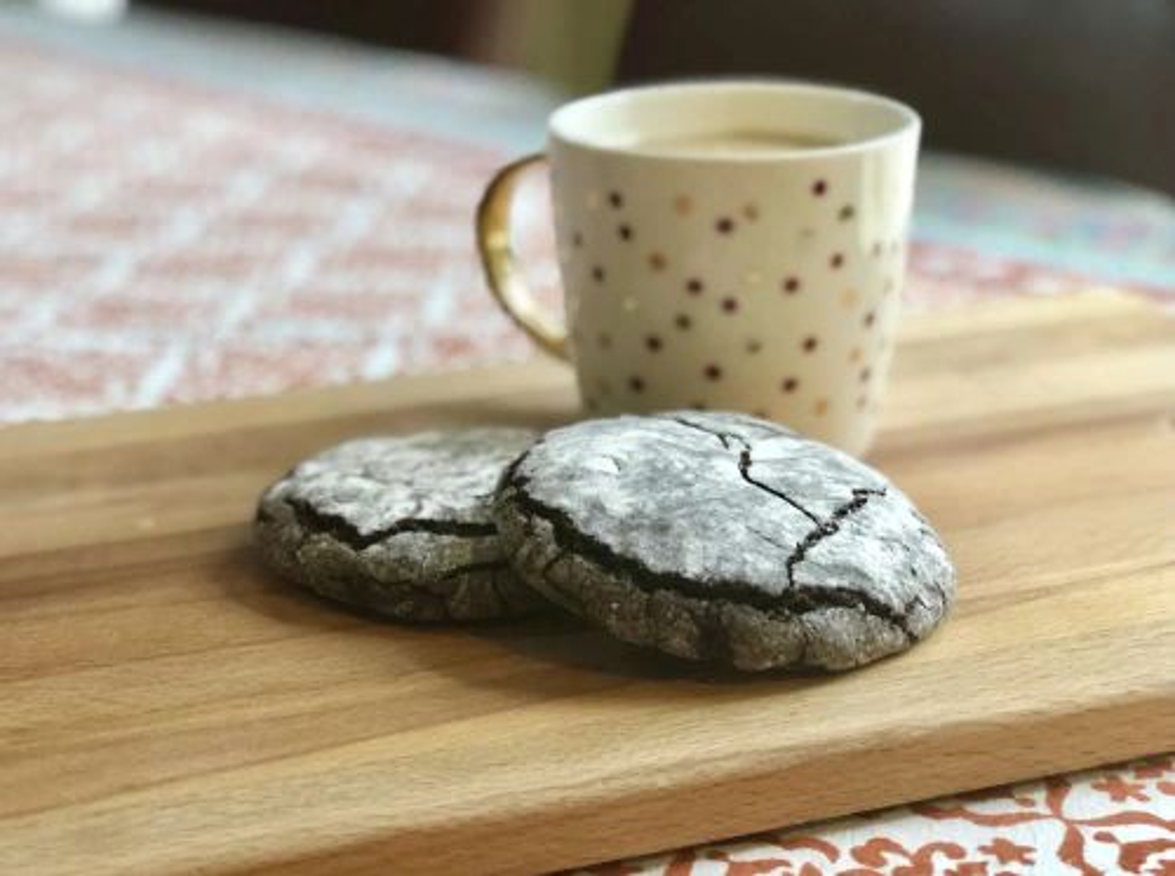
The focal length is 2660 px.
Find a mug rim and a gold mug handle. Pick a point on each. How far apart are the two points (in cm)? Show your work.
Mug rim: at (736, 83), depth ≈ 63.4 cm
Gold mug handle: at (506, 261), depth ≈ 65.5 cm
Gap in the image plane ≈ 6.9 cm
Depth gap = 65.5 − 63.4 = 2.1 cm
Distance = √(gap in the image plane² + depth gap²) = √(6.9² + 2.1²) = 7.2 cm
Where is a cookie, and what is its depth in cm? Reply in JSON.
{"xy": [724, 541], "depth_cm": 49.1}
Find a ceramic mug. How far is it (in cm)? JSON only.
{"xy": [722, 250], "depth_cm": 57.5}
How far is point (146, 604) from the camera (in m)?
0.53
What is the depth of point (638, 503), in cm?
50.0
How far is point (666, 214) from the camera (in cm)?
57.5
